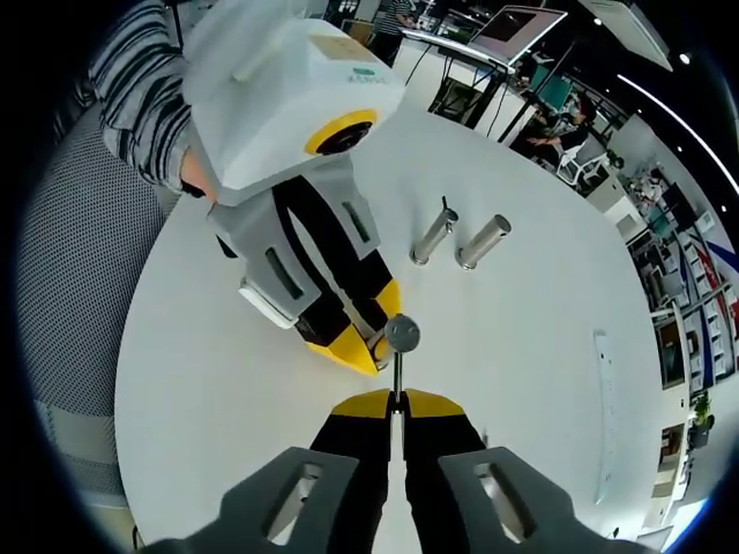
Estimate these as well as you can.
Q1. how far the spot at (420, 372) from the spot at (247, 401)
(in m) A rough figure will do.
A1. It's about 0.13 m.

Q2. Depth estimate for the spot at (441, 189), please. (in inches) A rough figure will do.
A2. It's 11 in away.

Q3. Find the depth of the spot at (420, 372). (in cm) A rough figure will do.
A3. I'd estimate 18 cm.

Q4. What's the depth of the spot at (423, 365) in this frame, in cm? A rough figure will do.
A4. The spot at (423, 365) sits about 18 cm away.

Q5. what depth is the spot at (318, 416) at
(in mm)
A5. That's 142 mm.

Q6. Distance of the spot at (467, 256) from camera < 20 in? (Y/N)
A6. Y.

